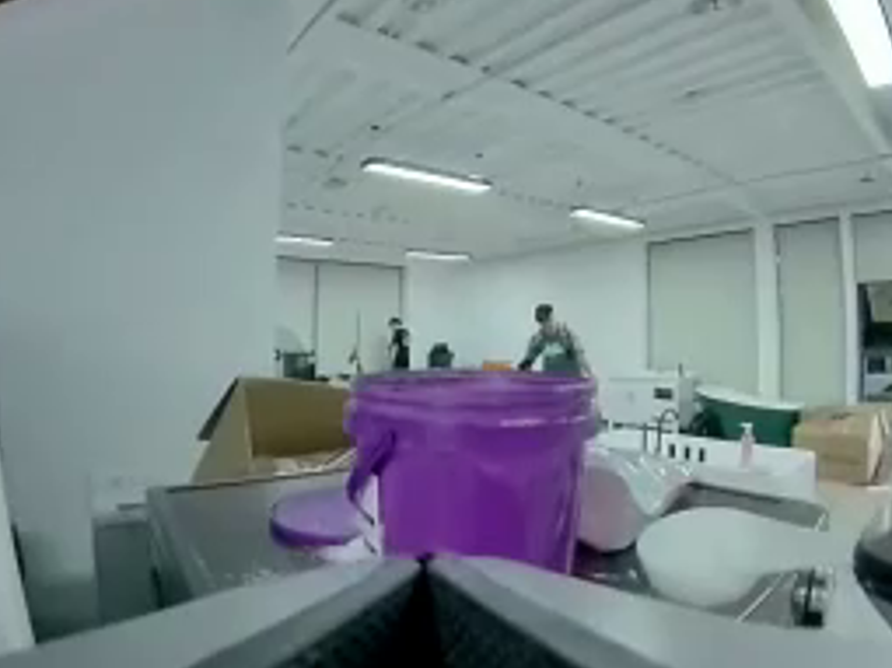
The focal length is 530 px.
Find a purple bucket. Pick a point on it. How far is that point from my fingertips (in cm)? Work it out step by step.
Where the fingertips would meet: pixel (447, 543), depth ≈ 11.0 cm
Purple bucket: pixel (473, 459), depth ≈ 27.5 cm
Ahead = object depth − fingertip depth = 27.5 − 11.0 = 16.5 cm
Right of the fingertips ≈ 2.6 cm
Down from the fingertips ≈ 3.2 cm
Total distance = √(ahead² + right² + down²) = √(16.5² + 2.6² + 3.2²) = 17.0 cm
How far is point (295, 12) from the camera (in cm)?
200.9
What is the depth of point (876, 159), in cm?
352.5
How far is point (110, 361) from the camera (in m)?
1.397
